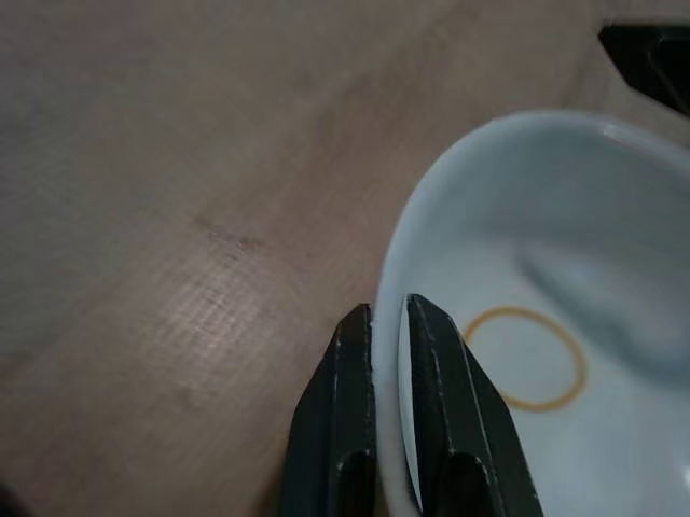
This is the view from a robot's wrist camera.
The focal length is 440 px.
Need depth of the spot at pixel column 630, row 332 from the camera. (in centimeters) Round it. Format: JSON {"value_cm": 14}
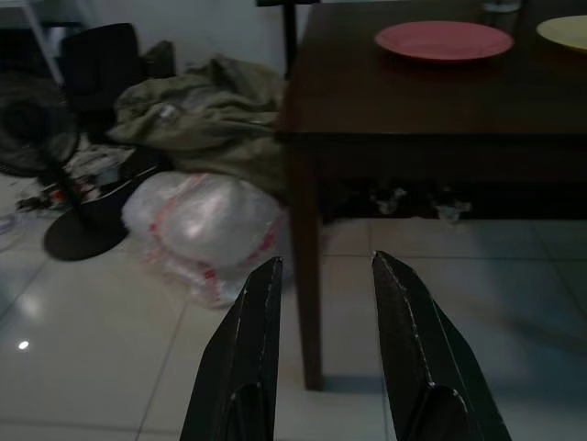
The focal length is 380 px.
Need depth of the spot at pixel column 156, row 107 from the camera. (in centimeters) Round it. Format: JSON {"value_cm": 106}
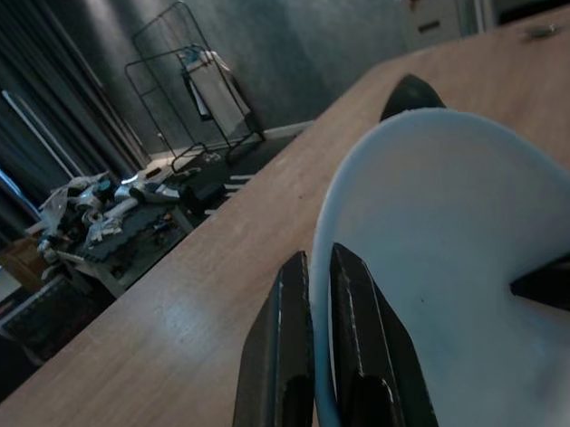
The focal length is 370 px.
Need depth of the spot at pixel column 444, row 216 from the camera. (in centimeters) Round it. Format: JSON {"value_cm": 14}
